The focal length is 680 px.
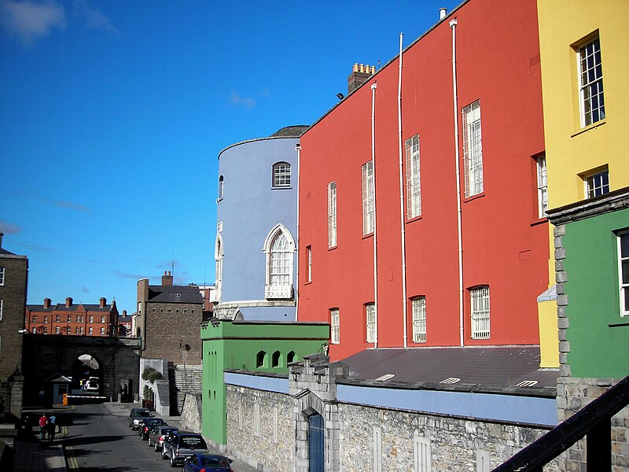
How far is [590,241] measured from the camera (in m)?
10.8

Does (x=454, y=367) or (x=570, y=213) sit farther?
(x=454, y=367)

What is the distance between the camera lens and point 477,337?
19.4 metres

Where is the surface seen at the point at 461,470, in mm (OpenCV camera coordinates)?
(3054, 4861, 14148)

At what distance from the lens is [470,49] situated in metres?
20.0

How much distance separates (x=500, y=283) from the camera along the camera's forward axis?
18281 millimetres

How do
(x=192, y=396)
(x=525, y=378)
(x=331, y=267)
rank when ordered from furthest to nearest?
1. (x=192, y=396)
2. (x=331, y=267)
3. (x=525, y=378)

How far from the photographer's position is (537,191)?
1730cm

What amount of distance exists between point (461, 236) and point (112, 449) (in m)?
22.7

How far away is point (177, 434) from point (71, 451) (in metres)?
7.24

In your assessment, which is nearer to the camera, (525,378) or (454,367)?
(525,378)

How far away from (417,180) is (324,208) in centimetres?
818

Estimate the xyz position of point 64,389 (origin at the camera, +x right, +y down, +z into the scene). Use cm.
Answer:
(-2244, 1382, 6141)

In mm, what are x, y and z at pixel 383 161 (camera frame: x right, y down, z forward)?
(2513, -2714, 24953)

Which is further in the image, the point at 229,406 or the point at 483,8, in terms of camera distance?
the point at 229,406

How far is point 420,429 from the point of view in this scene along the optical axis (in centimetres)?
1579

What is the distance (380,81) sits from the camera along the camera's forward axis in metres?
25.6

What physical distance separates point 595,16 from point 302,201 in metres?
21.5

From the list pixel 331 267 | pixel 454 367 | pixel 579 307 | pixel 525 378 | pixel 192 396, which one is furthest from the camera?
pixel 192 396

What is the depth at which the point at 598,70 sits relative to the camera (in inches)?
517

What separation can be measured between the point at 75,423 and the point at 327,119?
29.8 meters

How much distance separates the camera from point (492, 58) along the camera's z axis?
1902 cm

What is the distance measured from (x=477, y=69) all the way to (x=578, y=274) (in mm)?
10223
